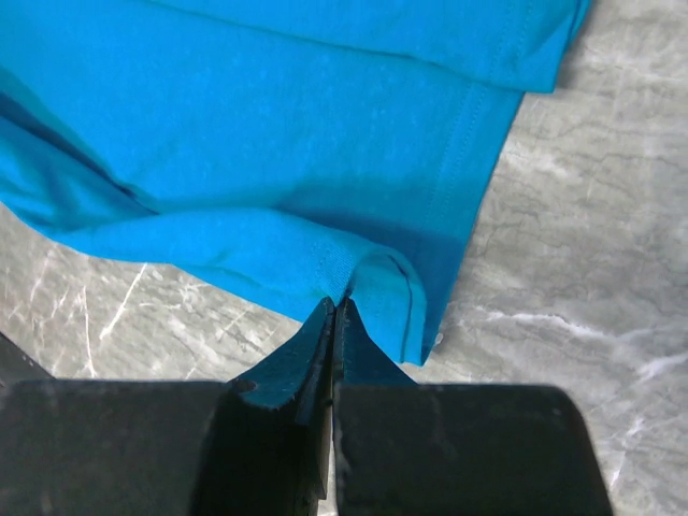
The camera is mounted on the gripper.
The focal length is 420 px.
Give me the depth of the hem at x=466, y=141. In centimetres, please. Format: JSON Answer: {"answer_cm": 17.2}
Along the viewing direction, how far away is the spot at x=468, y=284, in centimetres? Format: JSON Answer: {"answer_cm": 19.4}
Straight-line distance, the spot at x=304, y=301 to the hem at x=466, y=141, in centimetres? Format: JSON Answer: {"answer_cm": 11.0}
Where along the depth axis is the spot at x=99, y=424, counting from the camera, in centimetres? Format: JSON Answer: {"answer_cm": 3.2}
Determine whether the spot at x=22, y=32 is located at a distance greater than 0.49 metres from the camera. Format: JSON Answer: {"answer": false}
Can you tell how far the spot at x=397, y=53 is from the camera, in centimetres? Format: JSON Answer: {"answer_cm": 17.0}
